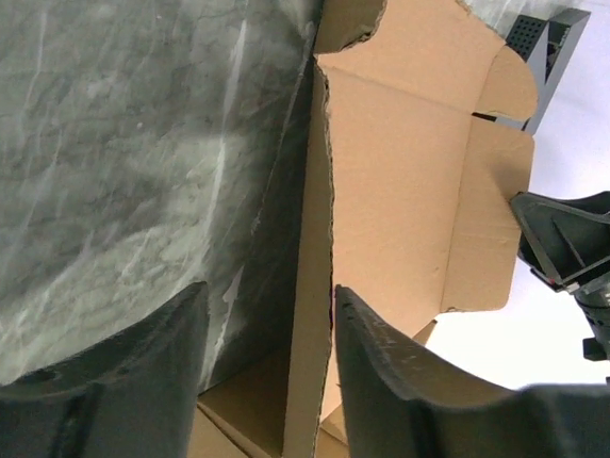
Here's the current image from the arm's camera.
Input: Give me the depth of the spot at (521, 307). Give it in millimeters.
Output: 780 millimeters
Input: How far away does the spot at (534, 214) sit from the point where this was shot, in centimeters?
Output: 38.2 centimeters
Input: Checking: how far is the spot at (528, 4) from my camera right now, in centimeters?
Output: 41.2 centimeters
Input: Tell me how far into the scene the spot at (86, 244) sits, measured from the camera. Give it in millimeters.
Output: 141 millimeters
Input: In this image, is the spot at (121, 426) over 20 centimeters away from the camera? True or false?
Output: False
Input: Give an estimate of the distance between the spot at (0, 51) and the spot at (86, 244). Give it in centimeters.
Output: 6.1 centimeters
